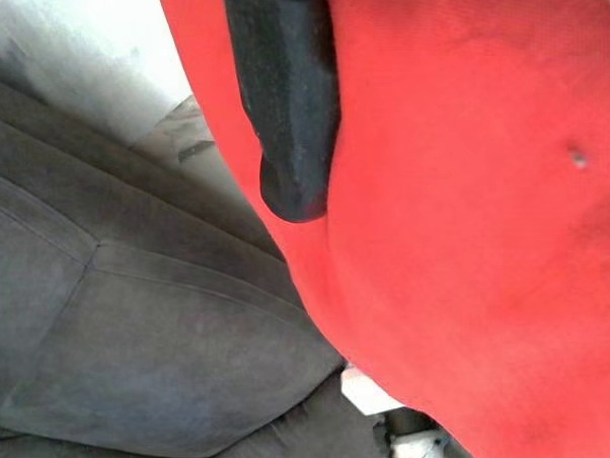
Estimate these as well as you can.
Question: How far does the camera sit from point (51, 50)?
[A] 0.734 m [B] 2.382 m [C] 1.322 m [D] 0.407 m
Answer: A

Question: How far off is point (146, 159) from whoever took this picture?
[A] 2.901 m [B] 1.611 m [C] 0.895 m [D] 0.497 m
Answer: C

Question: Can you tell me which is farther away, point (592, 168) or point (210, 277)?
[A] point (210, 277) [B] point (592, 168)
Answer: A

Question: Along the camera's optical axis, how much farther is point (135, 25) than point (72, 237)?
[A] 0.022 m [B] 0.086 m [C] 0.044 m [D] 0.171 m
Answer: D

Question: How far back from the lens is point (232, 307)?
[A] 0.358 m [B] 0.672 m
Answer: B

